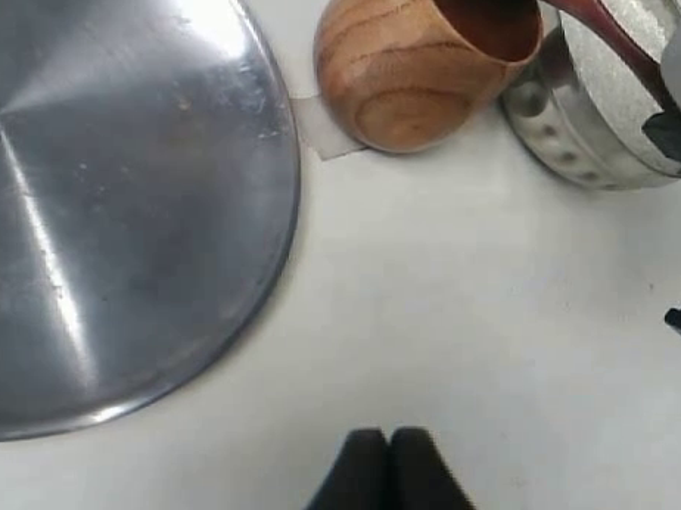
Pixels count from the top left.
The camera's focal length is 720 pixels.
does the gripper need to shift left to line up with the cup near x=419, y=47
nope
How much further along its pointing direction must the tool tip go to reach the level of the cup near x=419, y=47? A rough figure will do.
Looks like 7 inches.
